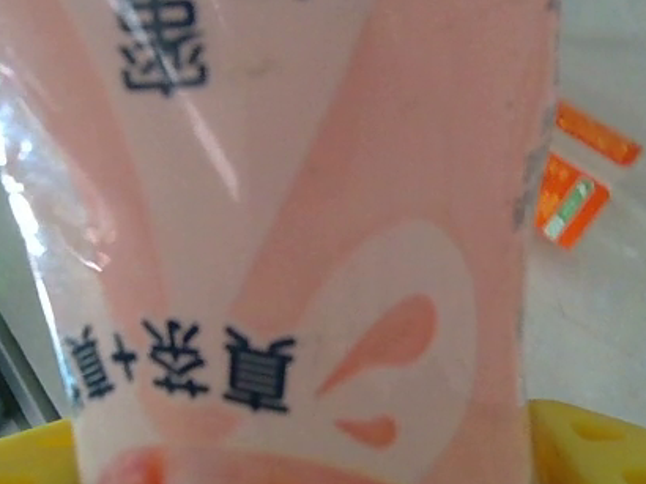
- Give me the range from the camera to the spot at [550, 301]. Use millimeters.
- 315 mm from the camera.
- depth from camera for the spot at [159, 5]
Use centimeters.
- About 4.9 cm.
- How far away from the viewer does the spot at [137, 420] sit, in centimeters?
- Depth: 6.0 cm.
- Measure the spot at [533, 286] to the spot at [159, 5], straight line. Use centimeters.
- I'd say 29.8 cm.
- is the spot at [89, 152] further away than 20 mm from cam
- Yes
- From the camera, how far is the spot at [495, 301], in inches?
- The spot at [495, 301] sits about 2.4 in away.
